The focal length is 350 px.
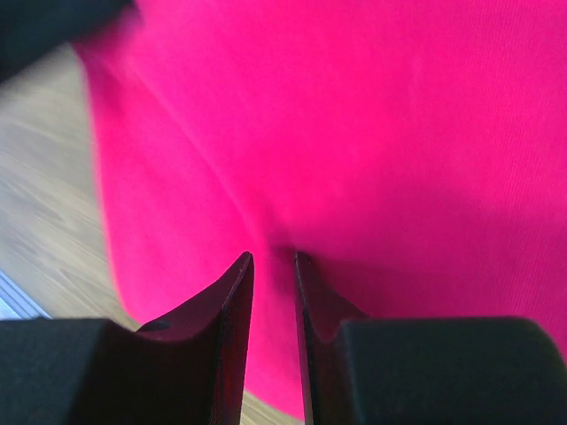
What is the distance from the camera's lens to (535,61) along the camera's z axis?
93 mm

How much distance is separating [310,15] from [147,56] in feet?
0.293

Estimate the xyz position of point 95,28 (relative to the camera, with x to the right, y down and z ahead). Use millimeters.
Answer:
(-88, -86, 159)

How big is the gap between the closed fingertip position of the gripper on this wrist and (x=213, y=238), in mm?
40

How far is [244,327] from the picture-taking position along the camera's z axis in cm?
12.1

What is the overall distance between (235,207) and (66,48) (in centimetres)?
10.4

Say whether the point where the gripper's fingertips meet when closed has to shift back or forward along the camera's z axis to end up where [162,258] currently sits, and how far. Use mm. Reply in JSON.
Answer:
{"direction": "forward", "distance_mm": 48}

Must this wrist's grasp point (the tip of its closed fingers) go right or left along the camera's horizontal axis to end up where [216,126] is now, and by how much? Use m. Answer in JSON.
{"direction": "left", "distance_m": 0.025}

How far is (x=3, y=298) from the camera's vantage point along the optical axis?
0.575 m

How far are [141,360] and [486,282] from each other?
10.9cm

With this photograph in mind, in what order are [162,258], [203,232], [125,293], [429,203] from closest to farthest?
1. [429,203]
2. [203,232]
3. [162,258]
4. [125,293]

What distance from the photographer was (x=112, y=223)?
0.701 feet

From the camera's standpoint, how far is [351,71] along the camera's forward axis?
12.0 cm

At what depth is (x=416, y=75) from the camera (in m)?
0.109

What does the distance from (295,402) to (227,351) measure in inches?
3.86

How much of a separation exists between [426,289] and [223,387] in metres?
0.079

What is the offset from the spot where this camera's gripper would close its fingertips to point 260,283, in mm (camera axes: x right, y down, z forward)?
(-6, 13, 17)

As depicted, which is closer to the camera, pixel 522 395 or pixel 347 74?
pixel 522 395

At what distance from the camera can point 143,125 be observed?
183 millimetres

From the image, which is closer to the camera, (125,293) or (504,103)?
(504,103)

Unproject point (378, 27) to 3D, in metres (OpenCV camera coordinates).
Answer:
(0.030, -0.060, 0.111)

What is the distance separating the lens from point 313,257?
0.147 meters

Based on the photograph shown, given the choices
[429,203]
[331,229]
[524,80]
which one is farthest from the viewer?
[331,229]

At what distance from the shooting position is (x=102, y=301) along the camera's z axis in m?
0.336

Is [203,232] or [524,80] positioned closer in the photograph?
[524,80]

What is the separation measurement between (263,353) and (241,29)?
14.7 centimetres

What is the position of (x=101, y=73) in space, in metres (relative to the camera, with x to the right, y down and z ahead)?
(-0.102, -0.077, 0.189)
